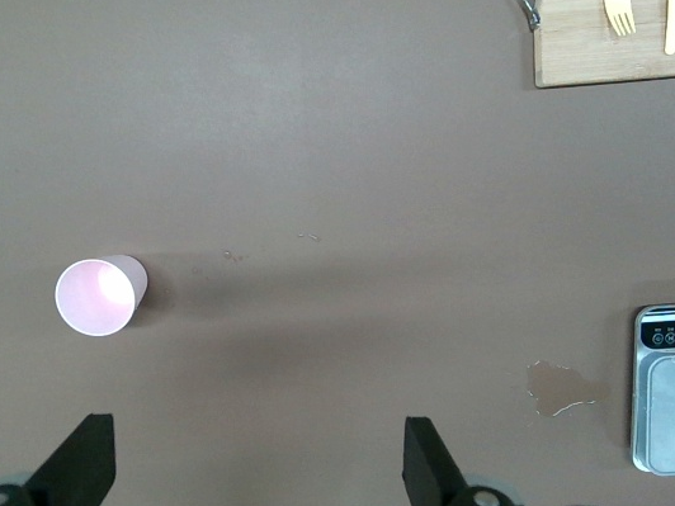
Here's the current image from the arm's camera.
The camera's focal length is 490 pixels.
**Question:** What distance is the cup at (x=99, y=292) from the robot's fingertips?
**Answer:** about 16.4 inches

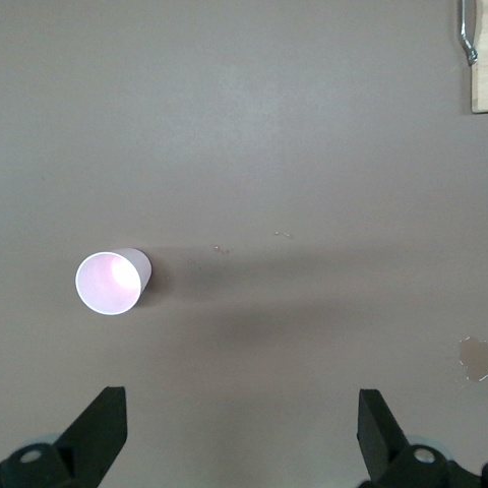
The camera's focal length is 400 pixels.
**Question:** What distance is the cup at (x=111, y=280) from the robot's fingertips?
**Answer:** about 15.9 inches

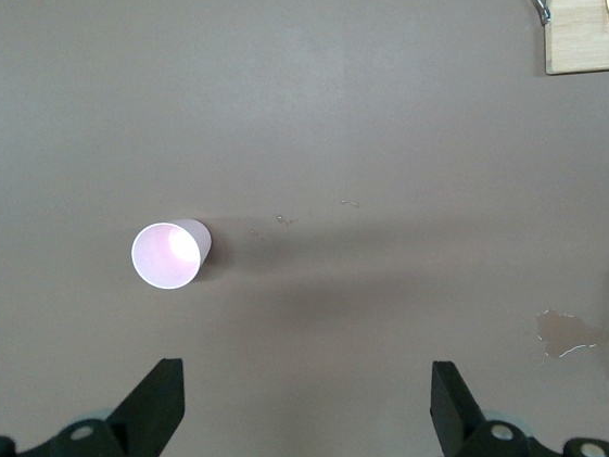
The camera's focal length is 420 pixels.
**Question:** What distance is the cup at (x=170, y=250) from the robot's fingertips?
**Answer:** about 16.4 inches

